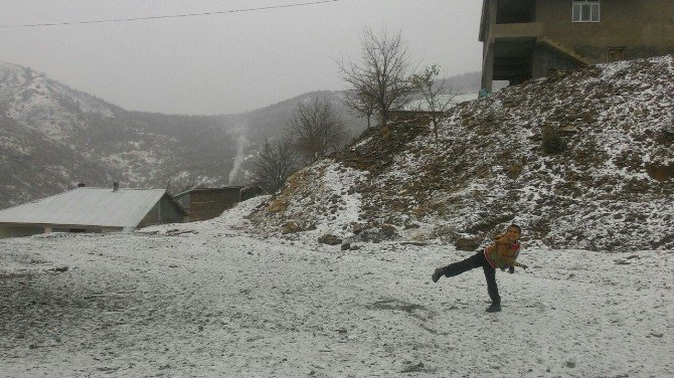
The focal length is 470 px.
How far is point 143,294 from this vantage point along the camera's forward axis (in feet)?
28.7

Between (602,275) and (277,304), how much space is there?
7.10 m

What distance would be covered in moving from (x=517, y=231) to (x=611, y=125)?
46.0ft

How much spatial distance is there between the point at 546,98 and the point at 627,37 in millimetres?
7807

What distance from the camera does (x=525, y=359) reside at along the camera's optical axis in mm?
5531

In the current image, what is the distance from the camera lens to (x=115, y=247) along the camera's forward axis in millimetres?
16484

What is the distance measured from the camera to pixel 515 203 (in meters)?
16.0

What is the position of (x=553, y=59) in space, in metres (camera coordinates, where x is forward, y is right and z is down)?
(26.41, 12.18, -7.27)

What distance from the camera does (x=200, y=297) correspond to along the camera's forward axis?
8.63 m

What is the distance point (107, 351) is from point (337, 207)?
14.2 meters

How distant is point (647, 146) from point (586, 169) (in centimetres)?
221

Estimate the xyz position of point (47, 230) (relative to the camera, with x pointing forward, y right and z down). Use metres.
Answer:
(38.38, -23.62, 3.41)

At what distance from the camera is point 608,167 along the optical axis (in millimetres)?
16172

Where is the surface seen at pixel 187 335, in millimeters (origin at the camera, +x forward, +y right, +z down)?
(6254, -1989, 1948)

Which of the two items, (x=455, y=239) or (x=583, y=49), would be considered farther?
(x=583, y=49)

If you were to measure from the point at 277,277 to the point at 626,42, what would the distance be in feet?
81.2

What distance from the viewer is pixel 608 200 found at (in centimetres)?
1458

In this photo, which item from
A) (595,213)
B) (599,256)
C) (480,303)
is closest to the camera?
(480,303)

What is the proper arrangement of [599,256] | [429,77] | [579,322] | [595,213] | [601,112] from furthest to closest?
[429,77] → [601,112] → [595,213] → [599,256] → [579,322]

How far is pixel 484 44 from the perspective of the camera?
112ft

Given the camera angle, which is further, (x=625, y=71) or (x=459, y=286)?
(x=625, y=71)

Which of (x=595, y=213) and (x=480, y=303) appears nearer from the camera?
(x=480, y=303)

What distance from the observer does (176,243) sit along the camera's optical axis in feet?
58.3
